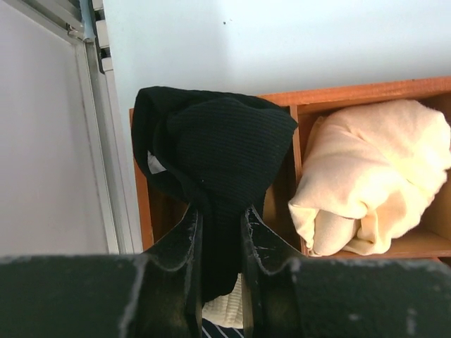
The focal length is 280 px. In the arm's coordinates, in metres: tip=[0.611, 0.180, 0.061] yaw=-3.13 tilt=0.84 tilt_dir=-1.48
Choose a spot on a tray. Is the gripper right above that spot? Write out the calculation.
Tray: pixel (352, 93)
Spot straight below the gripper: (224, 203)
Gap right in the image ≈ 0.065 m
Gap up in the image ≈ 0.057 m
Image right, in the arm's axes = (cos(yaw), sin(yaw)) = (cos(-3.13), sin(-3.13)) = (-1.000, -0.012)
Image up, in the arm's axes = (-sin(yaw), cos(yaw)) = (0.012, -1.000)
Move = gap right · image right + gap up · image up = 0.065 · (-1.000, -0.012) + 0.057 · (0.012, -1.000) = (-0.064, -0.058) m
Goal = tip + move = (0.611, 0.180) + (-0.064, -0.058) = (0.547, 0.122) m
Length of the move = √((-0.064)² + (-0.058)²) = 0.086 m
Lined up (within 0.02 m)? 0.086 ≥ 0.02, so no
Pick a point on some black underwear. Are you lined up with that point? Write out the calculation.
Black underwear: pixel (218, 148)
Spot straight below the gripper: (224, 203)
Gap right in the image ≈ 0.000 m
Gap up in the image ≈ 0.029 m
Image right, in the arm's axes = (cos(yaw), sin(yaw)) = (cos(-3.13), sin(-3.13)) = (-1.000, -0.012)
Image up, in the arm's axes = (-sin(yaw), cos(yaw)) = (0.012, -1.000)
Move = gap right · image right + gap up · image up = 0.000 · (-1.000, -0.012) + 0.029 · (0.012, -1.000) = (0.000, -0.029) m
Goal = tip + move = (0.611, 0.180) + (0.000, -0.029) = (0.611, 0.151) m
Length of the move = √(0.000² + (-0.029)²) = 0.029 m
Lined up (within 0.02 m)? 0.029 ≥ 0.02, so no
